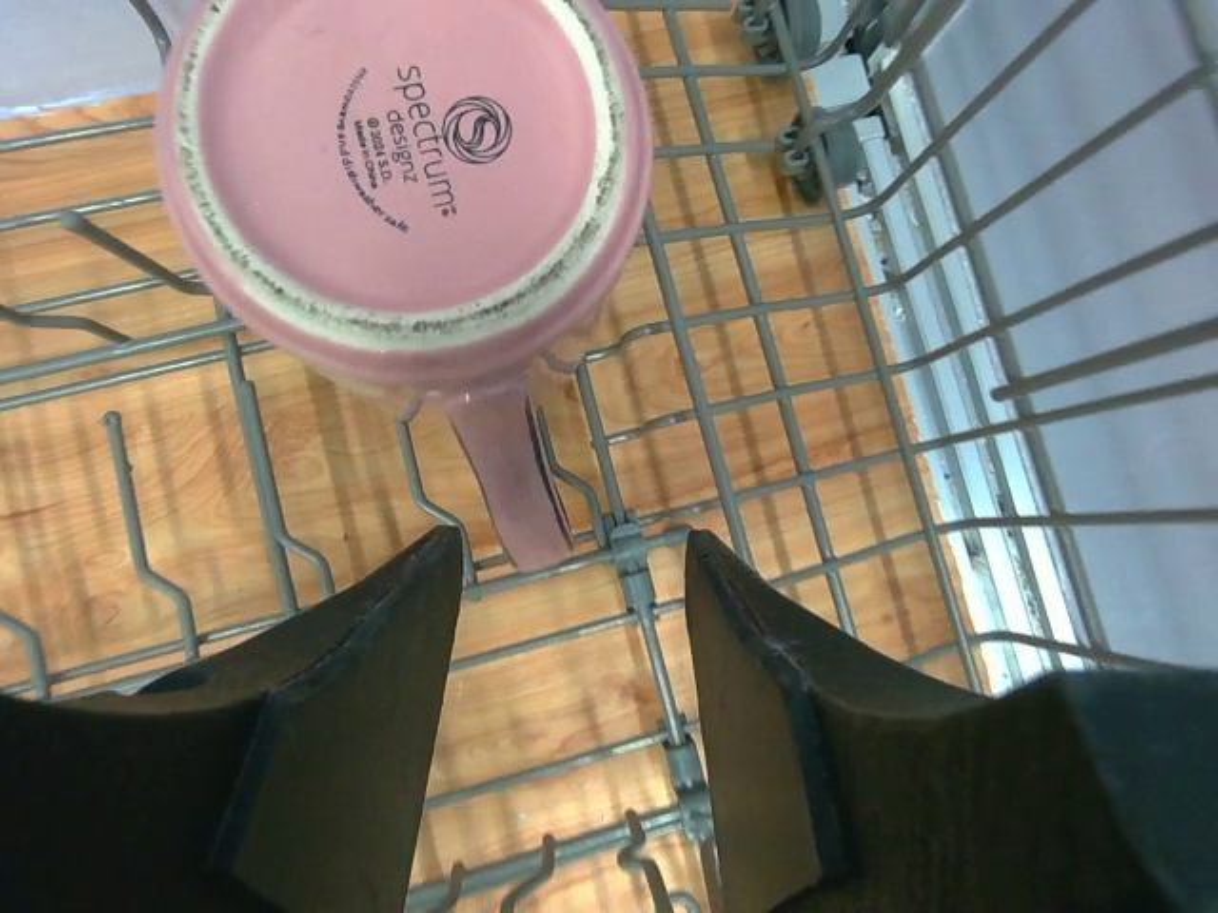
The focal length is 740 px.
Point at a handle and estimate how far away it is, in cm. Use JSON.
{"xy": [497, 423], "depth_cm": 14.2}
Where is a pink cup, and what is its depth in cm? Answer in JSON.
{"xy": [408, 181], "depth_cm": 12.4}
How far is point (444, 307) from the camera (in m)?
0.123
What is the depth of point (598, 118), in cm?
12.7
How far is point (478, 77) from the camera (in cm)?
12.5
